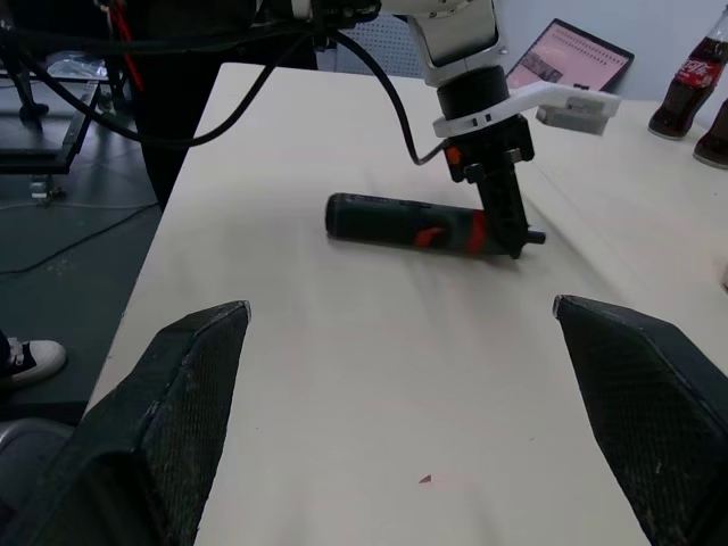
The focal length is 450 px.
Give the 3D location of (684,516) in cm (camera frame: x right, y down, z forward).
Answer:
(4.7, 3.4, 6.3)

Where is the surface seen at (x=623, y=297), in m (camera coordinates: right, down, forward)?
(0.209, 0.017, 0.349)

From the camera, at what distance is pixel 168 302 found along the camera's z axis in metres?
0.286

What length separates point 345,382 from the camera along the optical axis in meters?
0.252

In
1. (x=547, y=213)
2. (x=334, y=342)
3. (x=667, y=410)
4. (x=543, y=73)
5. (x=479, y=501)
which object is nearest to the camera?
(x=667, y=410)

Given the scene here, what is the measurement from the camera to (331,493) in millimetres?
205

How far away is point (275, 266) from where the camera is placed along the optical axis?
1.061ft

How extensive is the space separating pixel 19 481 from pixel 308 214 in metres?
0.274

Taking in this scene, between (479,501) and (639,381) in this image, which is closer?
(639,381)

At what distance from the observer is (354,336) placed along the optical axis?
0.920 ft

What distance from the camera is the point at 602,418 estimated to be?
3.29 inches

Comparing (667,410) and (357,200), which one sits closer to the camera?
(667,410)

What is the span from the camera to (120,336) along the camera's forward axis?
0.261 meters

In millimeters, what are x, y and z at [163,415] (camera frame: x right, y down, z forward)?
(-27, 19, 61)

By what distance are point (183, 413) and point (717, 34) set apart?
816mm

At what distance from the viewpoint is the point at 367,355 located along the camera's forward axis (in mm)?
269

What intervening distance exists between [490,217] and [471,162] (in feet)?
0.146

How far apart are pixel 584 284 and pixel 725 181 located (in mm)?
383

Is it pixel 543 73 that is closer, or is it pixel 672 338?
pixel 672 338

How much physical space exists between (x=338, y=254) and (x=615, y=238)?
0.268 metres

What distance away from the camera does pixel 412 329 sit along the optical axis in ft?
0.954

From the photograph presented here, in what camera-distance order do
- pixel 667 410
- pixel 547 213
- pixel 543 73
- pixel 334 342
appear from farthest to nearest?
pixel 543 73
pixel 547 213
pixel 334 342
pixel 667 410

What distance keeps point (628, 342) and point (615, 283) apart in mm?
328
